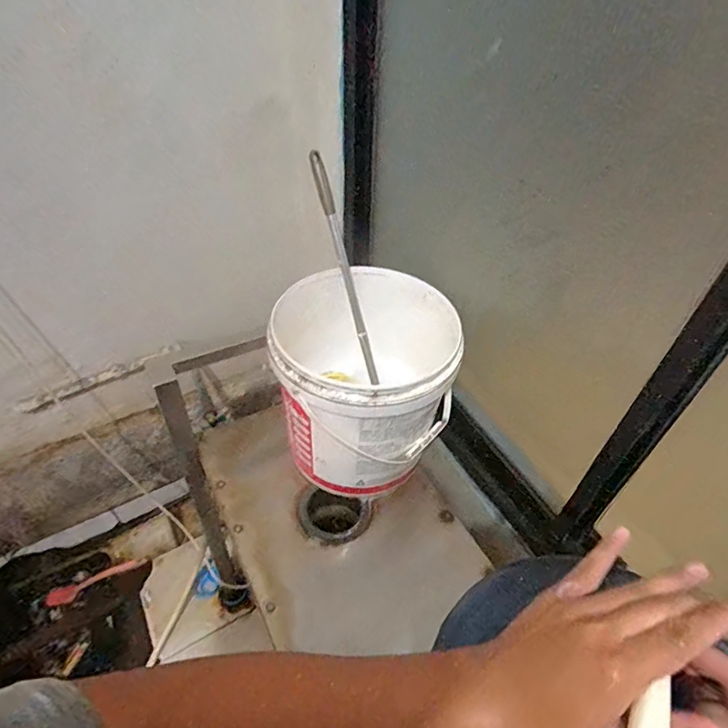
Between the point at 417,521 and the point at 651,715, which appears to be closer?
the point at 651,715

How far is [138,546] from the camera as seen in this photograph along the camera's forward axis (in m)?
1.524

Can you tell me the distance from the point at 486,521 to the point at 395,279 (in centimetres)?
46.1

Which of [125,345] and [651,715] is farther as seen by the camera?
[125,345]

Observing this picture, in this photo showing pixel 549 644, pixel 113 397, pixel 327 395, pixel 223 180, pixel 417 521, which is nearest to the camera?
pixel 549 644

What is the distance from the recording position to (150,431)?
1356 millimetres

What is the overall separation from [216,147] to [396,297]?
0.597m

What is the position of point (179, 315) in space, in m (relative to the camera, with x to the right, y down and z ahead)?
(-0.480, -0.126, 1.259)

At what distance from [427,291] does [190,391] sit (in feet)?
2.383

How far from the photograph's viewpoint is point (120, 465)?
1367 mm

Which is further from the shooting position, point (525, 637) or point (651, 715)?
point (525, 637)

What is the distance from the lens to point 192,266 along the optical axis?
3.964 ft

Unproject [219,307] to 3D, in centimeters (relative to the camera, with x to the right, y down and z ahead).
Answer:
(-39.0, -15.2, 130.5)

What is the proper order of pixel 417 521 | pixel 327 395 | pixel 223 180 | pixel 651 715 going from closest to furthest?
pixel 651 715 → pixel 327 395 → pixel 417 521 → pixel 223 180

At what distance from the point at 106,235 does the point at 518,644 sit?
108.7 centimetres

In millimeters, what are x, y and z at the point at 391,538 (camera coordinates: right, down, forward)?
(48, 308, 854)

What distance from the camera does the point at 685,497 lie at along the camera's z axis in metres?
0.761

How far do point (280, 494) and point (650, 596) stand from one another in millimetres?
673

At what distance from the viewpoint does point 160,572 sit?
4.738 feet

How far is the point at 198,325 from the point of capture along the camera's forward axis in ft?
4.244

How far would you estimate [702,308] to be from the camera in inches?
18.25

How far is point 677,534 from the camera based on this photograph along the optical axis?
76.2 centimetres

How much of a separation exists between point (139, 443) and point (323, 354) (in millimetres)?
710
